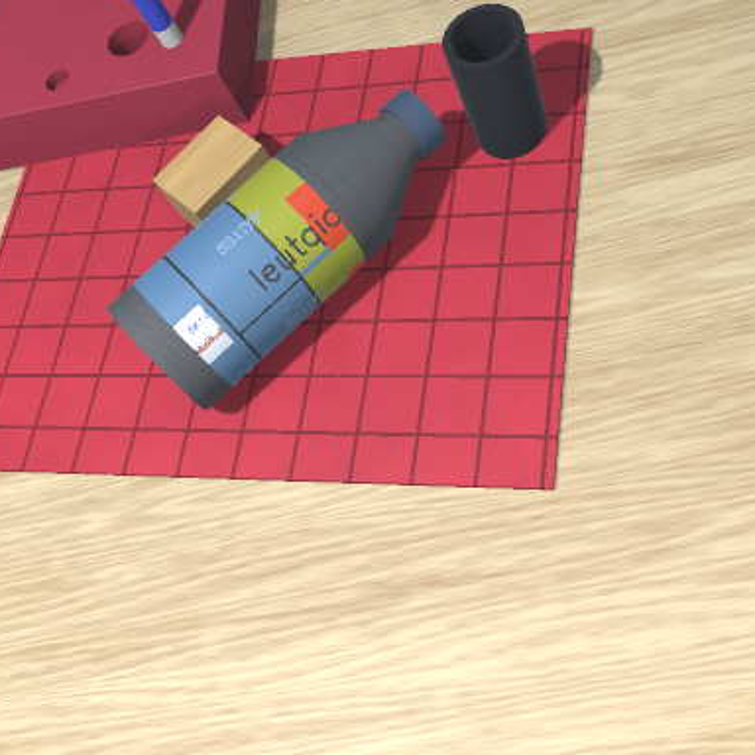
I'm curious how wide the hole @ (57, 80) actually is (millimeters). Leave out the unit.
14
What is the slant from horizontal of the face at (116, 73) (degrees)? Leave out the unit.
0
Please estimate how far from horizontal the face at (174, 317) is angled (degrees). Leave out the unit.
25
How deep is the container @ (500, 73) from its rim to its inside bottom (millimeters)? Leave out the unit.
54
